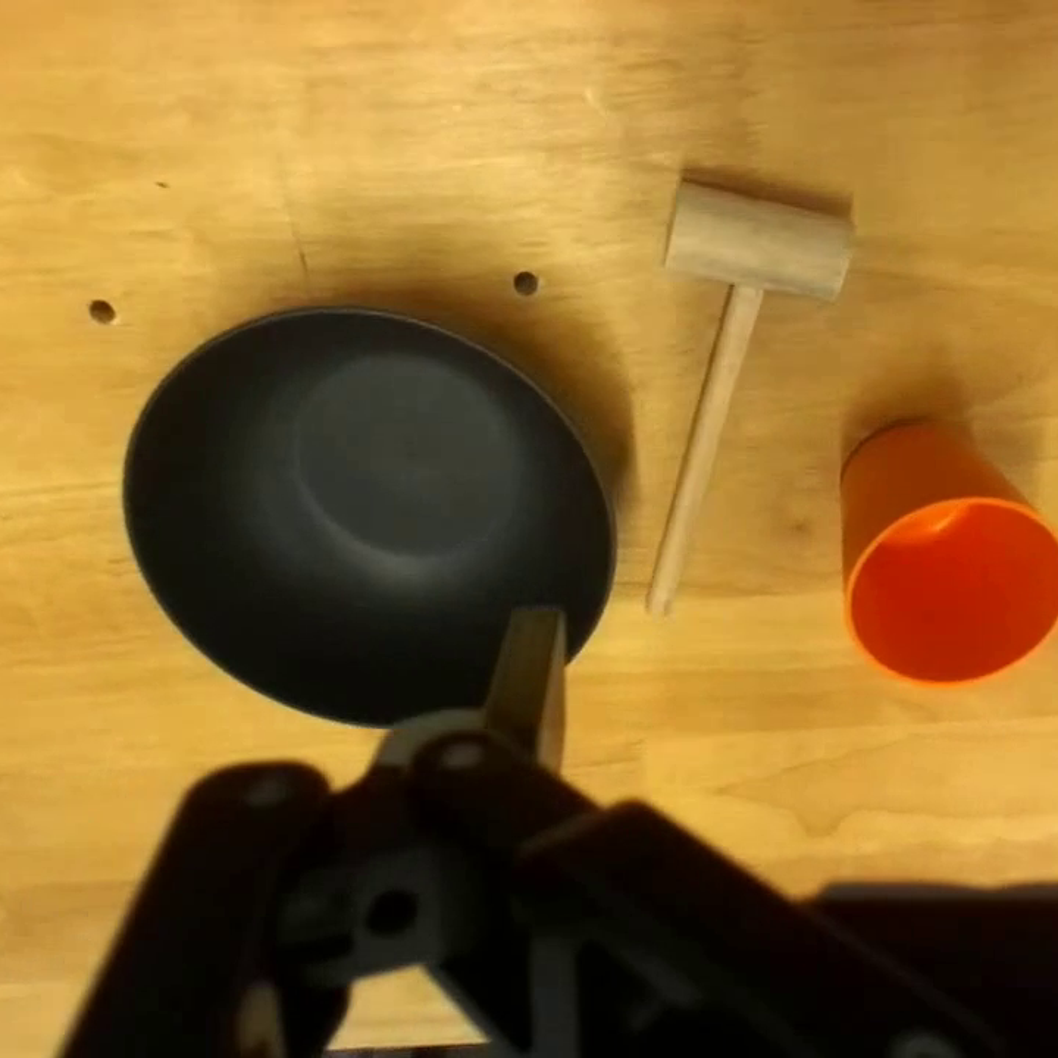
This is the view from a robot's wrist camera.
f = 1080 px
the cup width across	4.0 in
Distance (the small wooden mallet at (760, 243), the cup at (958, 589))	6.2 in
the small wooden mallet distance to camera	14.7 in
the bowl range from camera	17.3 in
